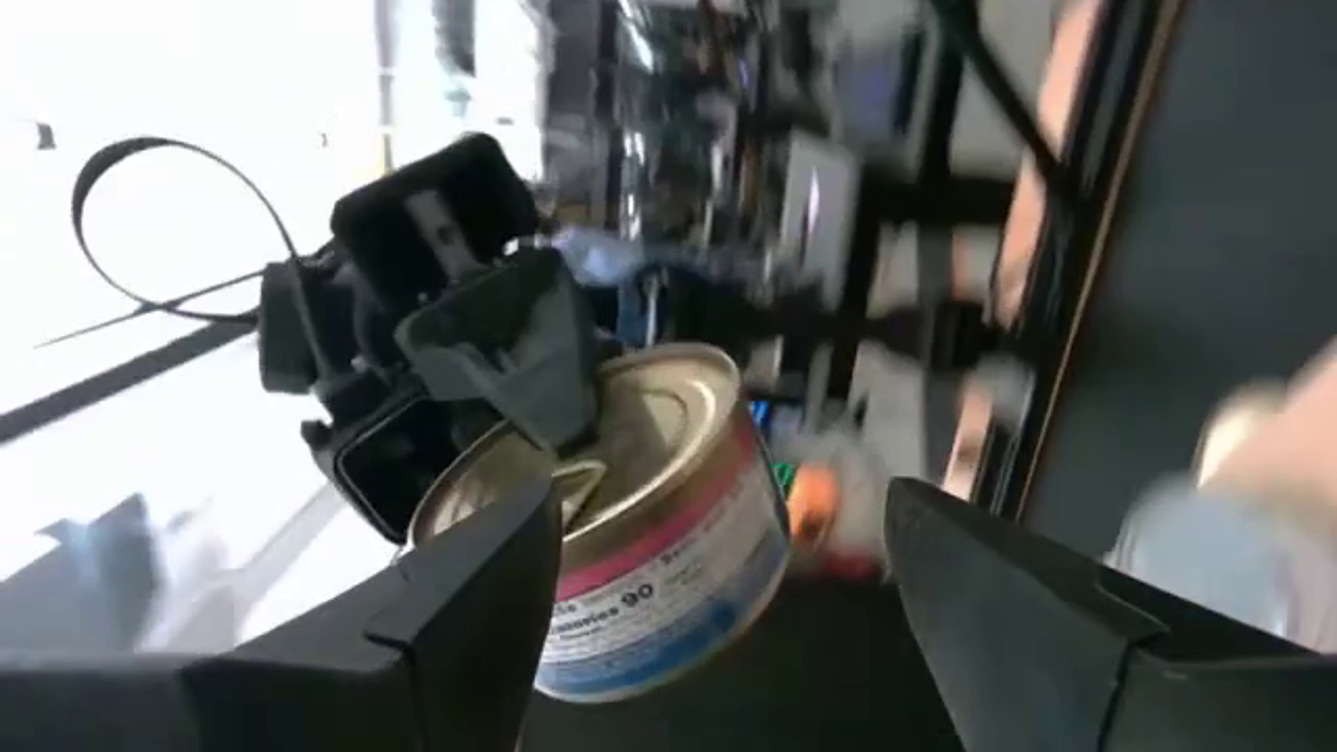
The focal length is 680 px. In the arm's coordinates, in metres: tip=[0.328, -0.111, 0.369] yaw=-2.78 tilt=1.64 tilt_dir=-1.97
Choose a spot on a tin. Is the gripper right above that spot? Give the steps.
Tin: at (648, 521)
Spot straight below the gripper: right of the picture
Gap right in the picture: about 0.000 m
Gap up in the picture: about 0.022 m
Picture right, in the arm's axes = (cos(yaw), sin(yaw)) = (cos(-2.78), sin(-2.78)) = (-0.935, -0.354)
Picture up, in the arm's axes = (-sin(yaw), cos(yaw)) = (0.354, -0.935)
Move = gap right * picture right + gap up * picture up = 0.000 * (-0.935, -0.354) + 0.022 * (0.354, -0.935) = (0.008, -0.021) m
New position = tip + move = (0.328, -0.111) + (0.008, -0.021) = (0.336, -0.132) m
Length of the move = sqrt(0.008^2 + (-0.021)^2) = 0.022 m
Lined up (within 0.02 m)? 0.022 >= 0.02, so no
